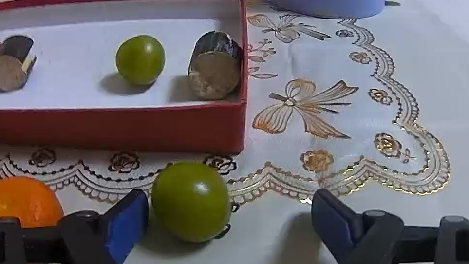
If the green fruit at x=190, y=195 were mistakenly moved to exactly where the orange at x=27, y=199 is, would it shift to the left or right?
left
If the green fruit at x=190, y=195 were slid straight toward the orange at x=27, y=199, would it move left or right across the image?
left
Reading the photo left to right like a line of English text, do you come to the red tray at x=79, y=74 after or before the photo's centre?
before
